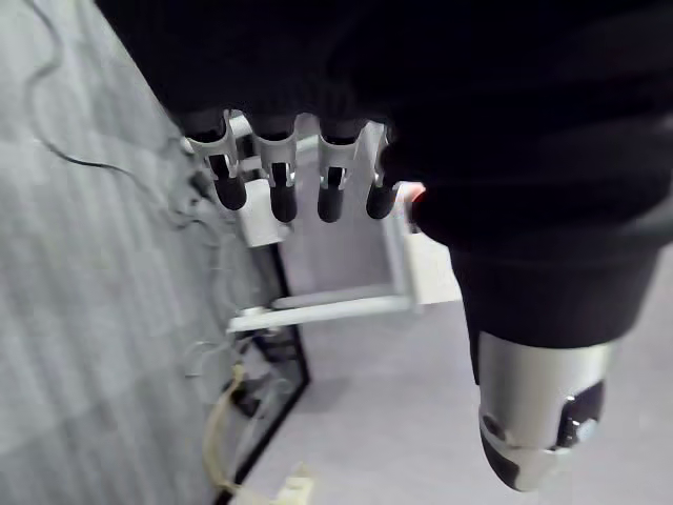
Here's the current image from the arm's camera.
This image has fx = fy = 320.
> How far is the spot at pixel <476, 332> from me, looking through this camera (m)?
It's roughly 0.11 m from the lens.
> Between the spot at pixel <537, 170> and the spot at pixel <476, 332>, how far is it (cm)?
roughly 6 cm
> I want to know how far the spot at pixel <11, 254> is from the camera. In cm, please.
Approximately 51 cm.
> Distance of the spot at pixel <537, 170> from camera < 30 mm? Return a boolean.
false
